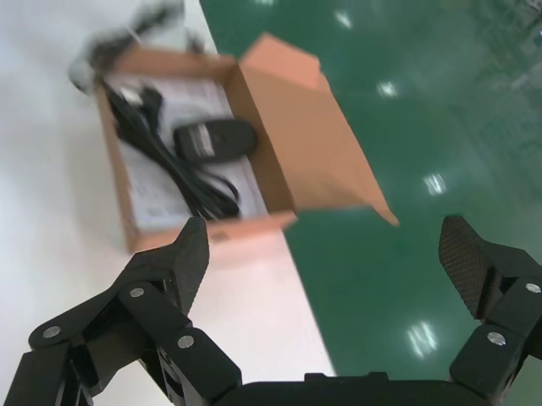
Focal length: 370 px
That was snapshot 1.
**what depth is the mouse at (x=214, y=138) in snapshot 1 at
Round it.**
0.43 meters

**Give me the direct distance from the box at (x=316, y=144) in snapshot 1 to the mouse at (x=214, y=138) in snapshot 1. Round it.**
0.14 meters

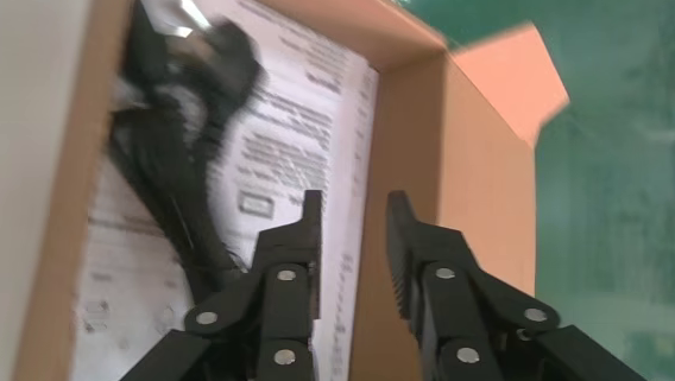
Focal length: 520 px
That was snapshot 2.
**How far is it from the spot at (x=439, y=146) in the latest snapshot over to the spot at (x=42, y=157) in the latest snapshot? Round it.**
0.18 meters

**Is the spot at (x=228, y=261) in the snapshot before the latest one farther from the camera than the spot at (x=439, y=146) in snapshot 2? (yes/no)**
Yes

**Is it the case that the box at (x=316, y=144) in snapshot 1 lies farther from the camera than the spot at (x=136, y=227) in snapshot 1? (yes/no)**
Yes

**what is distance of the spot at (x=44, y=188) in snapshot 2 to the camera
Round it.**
0.18 meters

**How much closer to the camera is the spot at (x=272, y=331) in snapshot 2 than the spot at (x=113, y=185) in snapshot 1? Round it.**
0.30 meters

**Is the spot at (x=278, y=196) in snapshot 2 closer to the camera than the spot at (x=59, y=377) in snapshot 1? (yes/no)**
No

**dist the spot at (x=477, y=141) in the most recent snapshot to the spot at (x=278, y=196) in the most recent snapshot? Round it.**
0.13 meters

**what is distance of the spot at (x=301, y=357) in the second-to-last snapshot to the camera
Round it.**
0.41 meters

